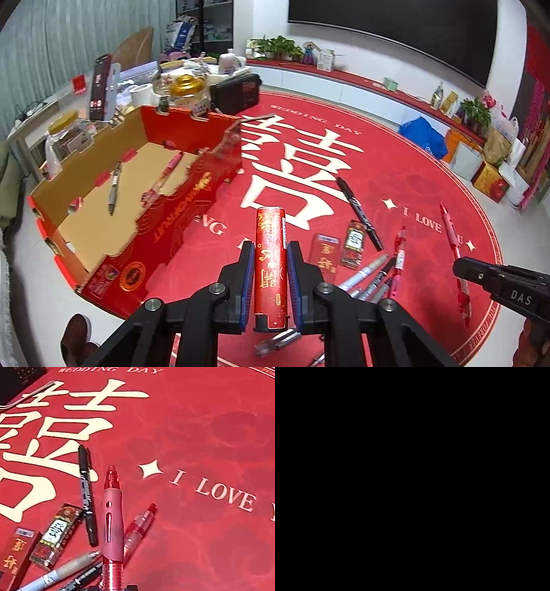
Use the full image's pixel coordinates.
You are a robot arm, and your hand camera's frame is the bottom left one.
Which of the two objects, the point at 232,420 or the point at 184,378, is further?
the point at 184,378

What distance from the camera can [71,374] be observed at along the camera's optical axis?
1.665ft

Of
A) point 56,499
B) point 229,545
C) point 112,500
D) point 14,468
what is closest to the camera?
point 112,500

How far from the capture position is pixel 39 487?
0.298 m

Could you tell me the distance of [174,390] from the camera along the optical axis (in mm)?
373

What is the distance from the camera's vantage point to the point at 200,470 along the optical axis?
0.855 feet

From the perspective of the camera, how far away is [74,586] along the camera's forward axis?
0.641 feet

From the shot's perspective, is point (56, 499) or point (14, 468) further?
point (14, 468)

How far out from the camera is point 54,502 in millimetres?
274

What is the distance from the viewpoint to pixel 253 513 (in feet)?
0.709

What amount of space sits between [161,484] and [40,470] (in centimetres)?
15.8

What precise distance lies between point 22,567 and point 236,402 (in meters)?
0.322

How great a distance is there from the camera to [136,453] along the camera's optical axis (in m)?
0.296

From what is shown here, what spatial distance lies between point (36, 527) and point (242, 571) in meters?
0.203

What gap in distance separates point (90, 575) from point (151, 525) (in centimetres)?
6.9

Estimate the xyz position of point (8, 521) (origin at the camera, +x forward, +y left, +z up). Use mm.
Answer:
(272, 146, -45)

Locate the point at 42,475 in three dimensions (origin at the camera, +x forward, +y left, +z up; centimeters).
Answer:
(30.9, 11.6, 0.6)
